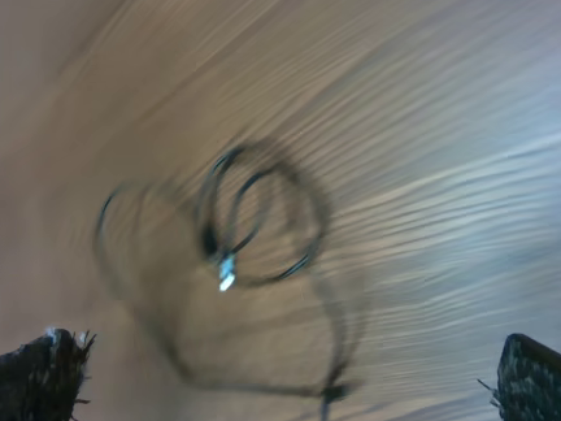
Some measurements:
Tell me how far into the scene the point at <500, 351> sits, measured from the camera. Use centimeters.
29.8 cm.
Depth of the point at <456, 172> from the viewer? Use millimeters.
314 mm.
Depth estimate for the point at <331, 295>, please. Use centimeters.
38.0 cm.
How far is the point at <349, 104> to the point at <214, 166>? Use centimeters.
17.1 cm.
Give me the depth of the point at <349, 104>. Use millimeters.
366 mm.
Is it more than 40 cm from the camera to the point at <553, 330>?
Nope.
